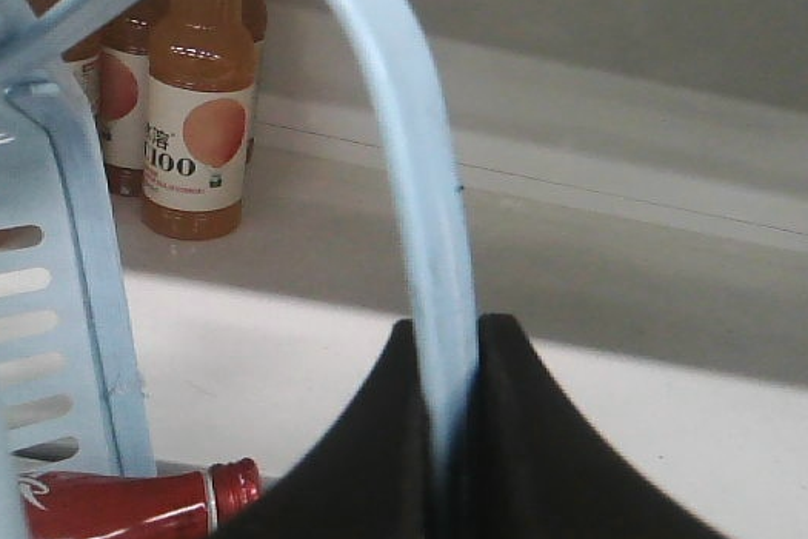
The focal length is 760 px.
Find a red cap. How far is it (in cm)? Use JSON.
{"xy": [237, 478], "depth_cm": 27.7}
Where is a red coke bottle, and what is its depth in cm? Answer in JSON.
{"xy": [97, 524], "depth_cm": 25.4}
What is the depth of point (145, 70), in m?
0.462
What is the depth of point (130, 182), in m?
0.508
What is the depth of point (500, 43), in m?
0.613
